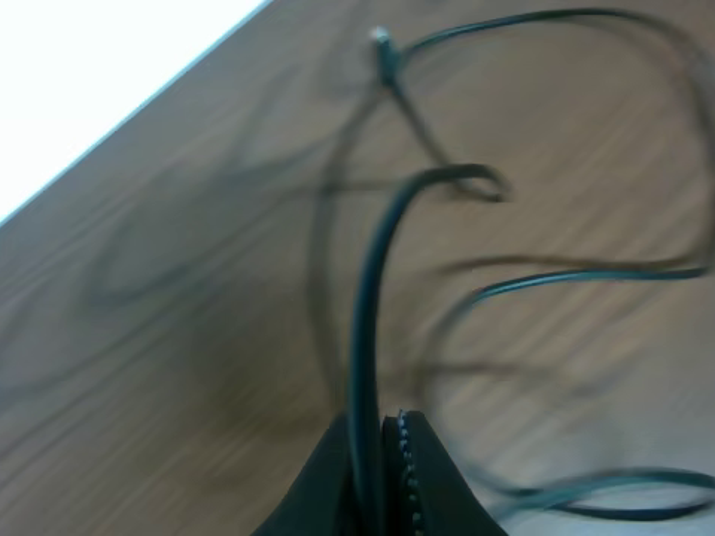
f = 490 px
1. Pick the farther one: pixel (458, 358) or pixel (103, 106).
pixel (103, 106)
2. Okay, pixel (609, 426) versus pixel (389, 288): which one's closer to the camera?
pixel (609, 426)
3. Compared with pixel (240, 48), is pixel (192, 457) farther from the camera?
no
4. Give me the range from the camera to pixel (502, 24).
roughly 32.2 centimetres
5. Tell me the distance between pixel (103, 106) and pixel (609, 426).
roughly 36.5 centimetres
